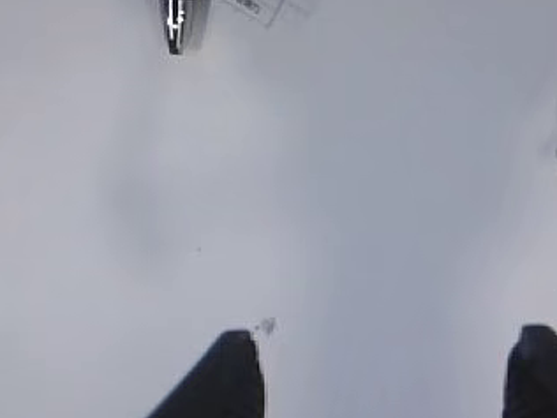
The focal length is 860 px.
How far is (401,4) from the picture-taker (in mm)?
240

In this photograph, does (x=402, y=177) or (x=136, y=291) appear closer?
(x=402, y=177)

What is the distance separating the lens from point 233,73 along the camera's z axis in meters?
0.257

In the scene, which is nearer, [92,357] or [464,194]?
[464,194]

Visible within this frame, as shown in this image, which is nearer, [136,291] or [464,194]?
[464,194]

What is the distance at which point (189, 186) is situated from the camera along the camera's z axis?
26.7 cm

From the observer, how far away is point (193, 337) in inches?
10.89

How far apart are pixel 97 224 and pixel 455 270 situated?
11.1cm

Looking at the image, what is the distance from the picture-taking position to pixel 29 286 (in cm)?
28.9

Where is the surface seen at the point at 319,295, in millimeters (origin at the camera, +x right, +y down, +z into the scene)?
(13, 26, 263)

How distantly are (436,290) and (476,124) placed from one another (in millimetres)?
51

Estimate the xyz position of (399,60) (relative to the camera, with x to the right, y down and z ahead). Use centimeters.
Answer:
(3.4, -4.2, 24.3)

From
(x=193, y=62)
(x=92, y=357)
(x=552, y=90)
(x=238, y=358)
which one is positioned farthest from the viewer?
(x=92, y=357)

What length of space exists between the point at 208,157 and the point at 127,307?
0.182 ft

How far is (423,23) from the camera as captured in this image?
239 millimetres

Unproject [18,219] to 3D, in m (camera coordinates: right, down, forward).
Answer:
(-0.080, 0.003, 0.285)

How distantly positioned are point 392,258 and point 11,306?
124 mm

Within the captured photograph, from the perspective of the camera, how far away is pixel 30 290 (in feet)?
0.947

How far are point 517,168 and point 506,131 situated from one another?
11mm

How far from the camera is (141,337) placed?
28.1cm

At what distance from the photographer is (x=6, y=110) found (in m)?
0.279

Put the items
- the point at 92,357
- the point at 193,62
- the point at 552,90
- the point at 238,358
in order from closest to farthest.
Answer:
1. the point at 238,358
2. the point at 552,90
3. the point at 193,62
4. the point at 92,357
